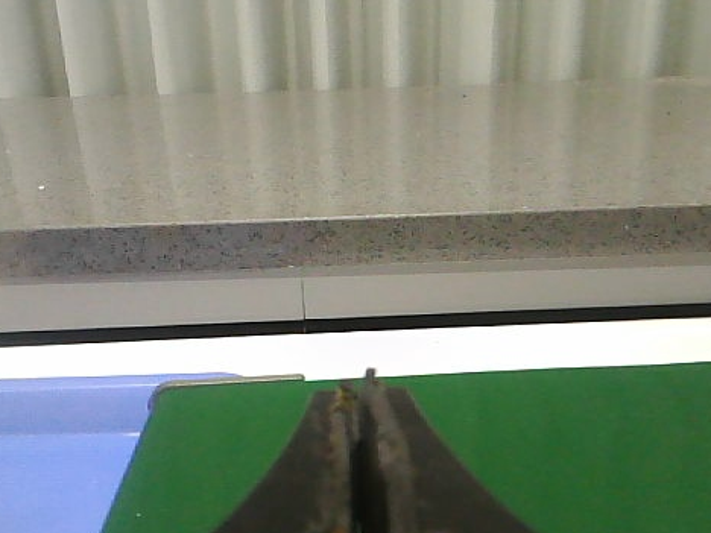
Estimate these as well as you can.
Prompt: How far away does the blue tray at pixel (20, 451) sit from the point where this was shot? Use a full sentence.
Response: The distance from the camera to the blue tray at pixel (20, 451) is 0.44m.

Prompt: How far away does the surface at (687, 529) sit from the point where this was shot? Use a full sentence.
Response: The distance from the camera to the surface at (687, 529) is 0.28m.

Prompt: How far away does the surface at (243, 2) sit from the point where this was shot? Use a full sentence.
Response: The distance from the camera to the surface at (243, 2) is 0.98m.

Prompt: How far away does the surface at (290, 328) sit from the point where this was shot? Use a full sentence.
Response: The distance from the camera to the surface at (290, 328) is 0.57m.

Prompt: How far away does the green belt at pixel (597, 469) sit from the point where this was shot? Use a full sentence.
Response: The distance from the camera to the green belt at pixel (597, 469) is 0.31m.

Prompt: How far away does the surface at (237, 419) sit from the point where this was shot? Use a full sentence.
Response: The distance from the camera to the surface at (237, 419) is 0.35m.

